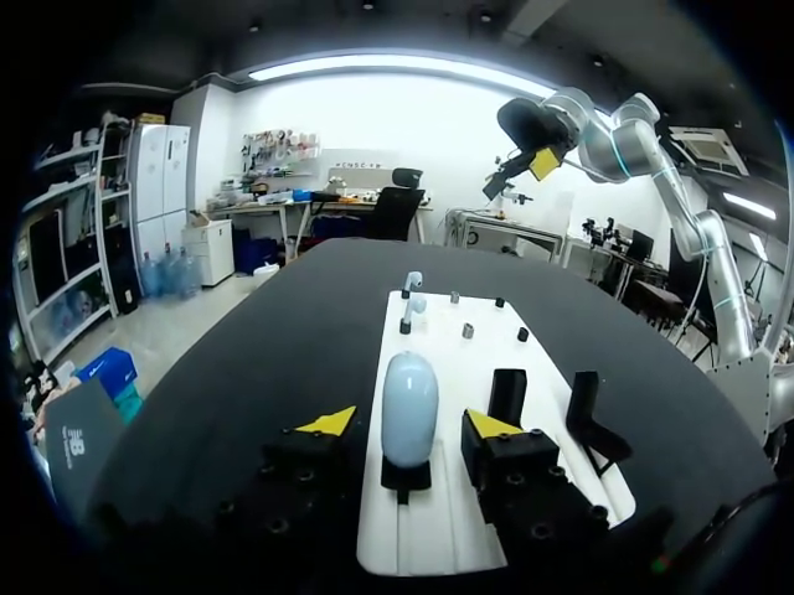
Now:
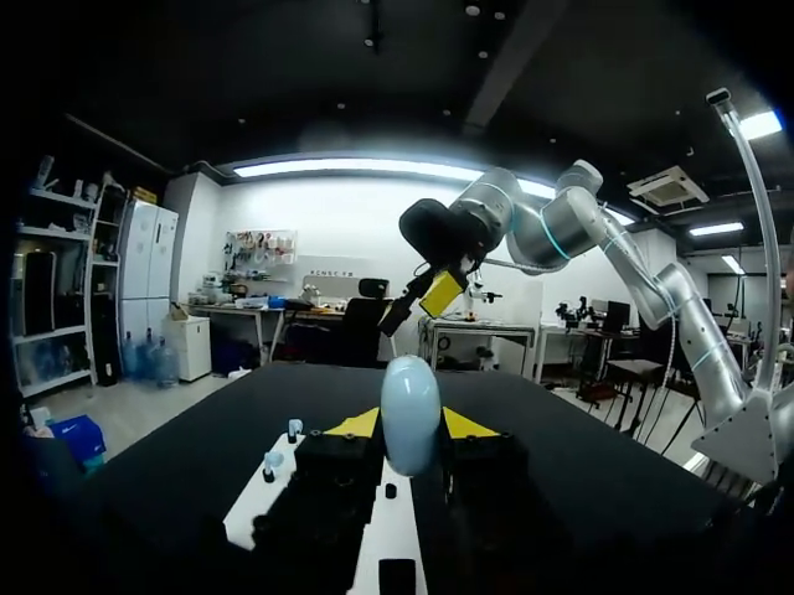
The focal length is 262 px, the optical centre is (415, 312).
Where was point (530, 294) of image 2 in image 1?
[560, 204]
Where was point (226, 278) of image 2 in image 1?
[245, 179]
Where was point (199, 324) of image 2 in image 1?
[220, 227]
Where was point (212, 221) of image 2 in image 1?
[227, 126]
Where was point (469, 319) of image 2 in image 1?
[499, 217]
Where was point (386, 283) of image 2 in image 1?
[420, 173]
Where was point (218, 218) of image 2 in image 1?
[234, 123]
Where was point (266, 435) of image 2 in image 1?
[367, 298]
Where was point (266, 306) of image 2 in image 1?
[290, 200]
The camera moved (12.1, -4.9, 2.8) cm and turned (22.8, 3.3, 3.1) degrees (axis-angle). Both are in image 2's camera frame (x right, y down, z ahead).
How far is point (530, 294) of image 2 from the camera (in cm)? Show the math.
Match in image 1: (560, 204)
Lens distortion: too large to triangulate
Depth by eye ≈ 291.5 cm
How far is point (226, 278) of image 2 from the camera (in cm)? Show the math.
Match in image 1: (245, 179)
Lens distortion: too large to triangulate
Depth by eye ≈ 285.4 cm
